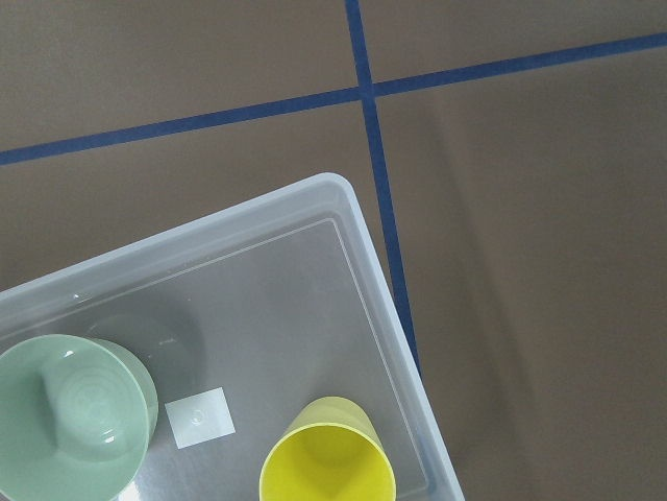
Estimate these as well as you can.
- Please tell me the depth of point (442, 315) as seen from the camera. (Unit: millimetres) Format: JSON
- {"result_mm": 353}
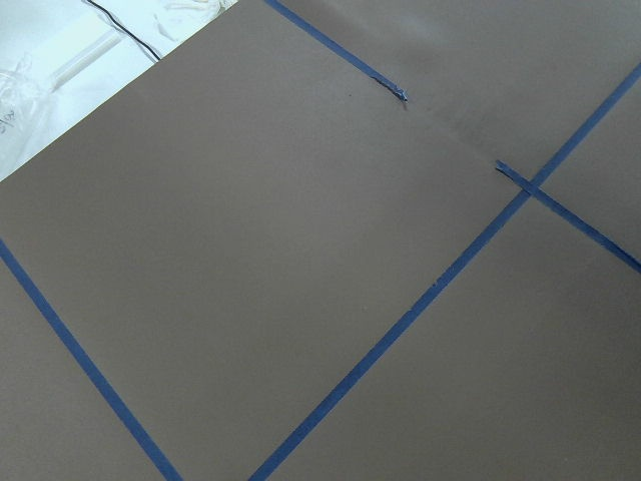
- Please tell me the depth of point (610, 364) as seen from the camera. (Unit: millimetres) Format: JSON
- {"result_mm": 380}
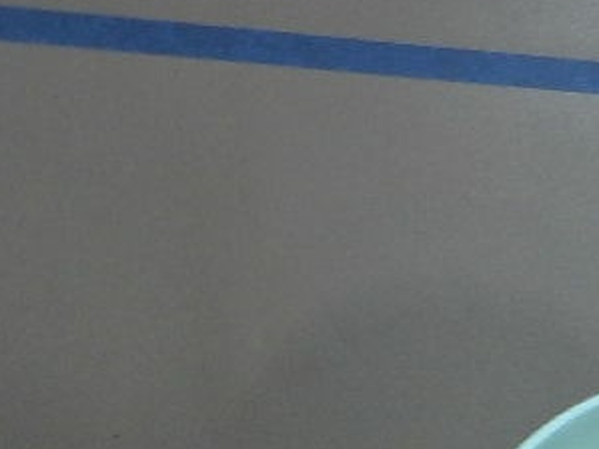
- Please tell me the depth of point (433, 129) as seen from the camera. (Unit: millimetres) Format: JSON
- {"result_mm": 257}
